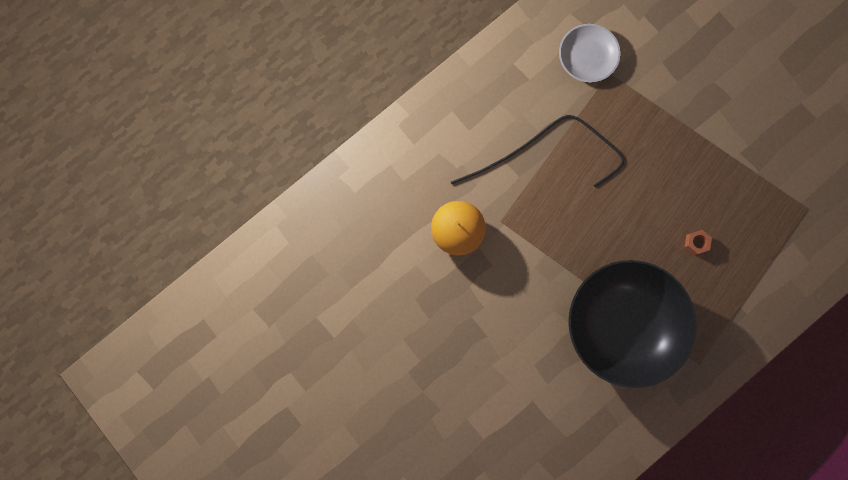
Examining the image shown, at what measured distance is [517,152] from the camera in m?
1.070

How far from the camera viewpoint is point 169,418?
103.5cm

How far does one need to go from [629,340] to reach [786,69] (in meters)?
0.489

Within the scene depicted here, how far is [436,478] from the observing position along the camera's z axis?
3.324 ft

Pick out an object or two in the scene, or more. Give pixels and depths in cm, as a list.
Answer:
- nut (705,242): 103.2 cm

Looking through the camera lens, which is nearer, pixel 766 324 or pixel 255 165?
pixel 766 324

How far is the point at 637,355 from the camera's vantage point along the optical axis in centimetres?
101.8

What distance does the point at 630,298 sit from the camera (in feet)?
3.382

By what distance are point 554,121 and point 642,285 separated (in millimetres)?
281

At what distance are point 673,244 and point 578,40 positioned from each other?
1.141ft

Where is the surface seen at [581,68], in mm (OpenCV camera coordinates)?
(245, -266, 1077)

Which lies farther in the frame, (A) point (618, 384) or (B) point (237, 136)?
(B) point (237, 136)

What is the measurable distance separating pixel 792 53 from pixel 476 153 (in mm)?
515

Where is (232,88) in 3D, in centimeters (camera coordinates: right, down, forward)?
(-57.3, -45.3, 207.4)

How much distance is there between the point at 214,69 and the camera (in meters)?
2.083

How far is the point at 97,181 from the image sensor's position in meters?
2.051

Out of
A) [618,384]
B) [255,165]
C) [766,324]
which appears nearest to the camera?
[618,384]

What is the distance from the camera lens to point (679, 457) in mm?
1458
